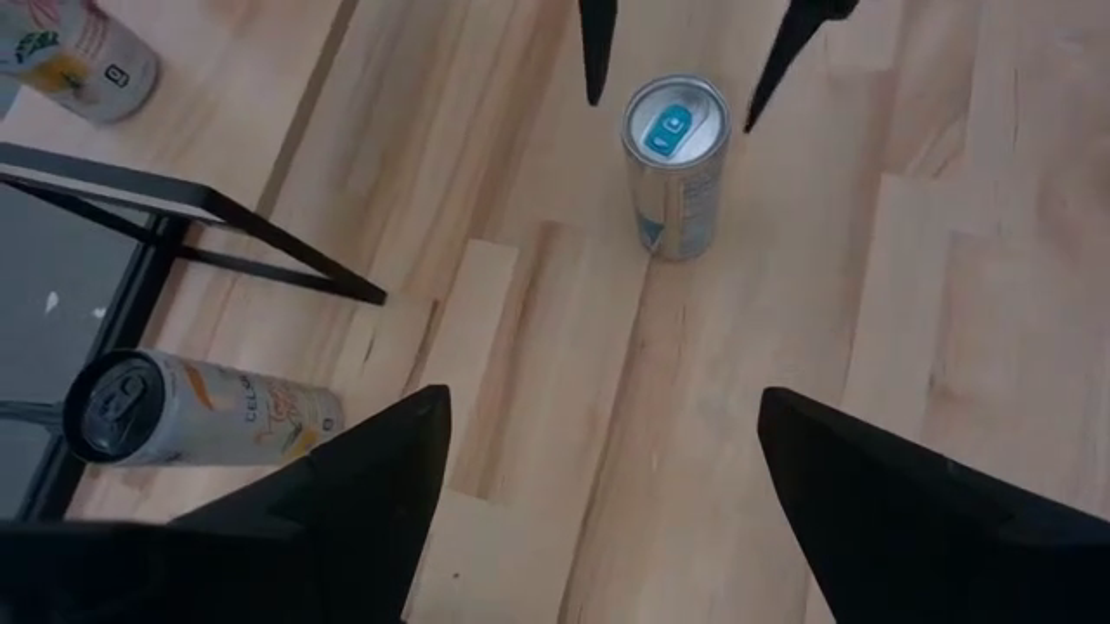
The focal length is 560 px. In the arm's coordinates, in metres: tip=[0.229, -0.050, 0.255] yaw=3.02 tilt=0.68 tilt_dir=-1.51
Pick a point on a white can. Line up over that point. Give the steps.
White can: at (75, 54)
Where the gripper would land: (637, 474)
Gap right in the image ~ -0.268 m
Gap up in the image ~ 0.195 m
Image right, in the arm's axes = (cos(yaw), sin(yaw)) = (cos(3.02), sin(3.02)) = (-0.993, 0.121)
Image up, in the arm's axes = (-sin(yaw), cos(yaw)) = (-0.121, -0.993)
Move = gap right * image right + gap up * image up = -0.268 * (-0.993, 0.121) + 0.195 * (-0.121, -0.993) = (0.243, -0.226) m
Goal = tip + move = (0.229, -0.050) + (0.243, -0.226) = (0.472, -0.276) m
Length of the move = sqrt(0.243**2 + (-0.226)**2) = 0.332 m
Lined up to begin with (within 0.02 m)? 0.332 >= 0.02, so no
